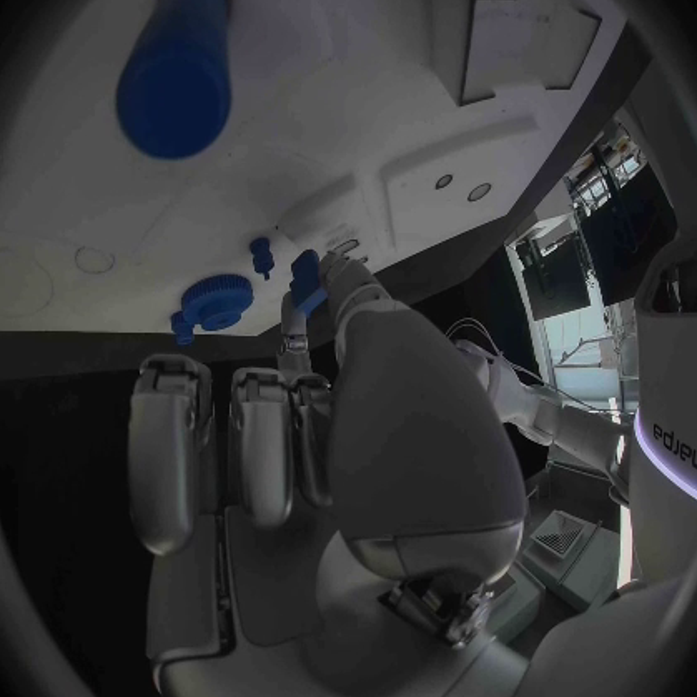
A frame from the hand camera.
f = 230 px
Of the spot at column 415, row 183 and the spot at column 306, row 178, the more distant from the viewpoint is the spot at column 415, row 183.
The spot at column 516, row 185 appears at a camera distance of 15.9cm.
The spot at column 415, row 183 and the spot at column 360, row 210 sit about 3.9cm from each other.
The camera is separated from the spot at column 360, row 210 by 13.8cm.
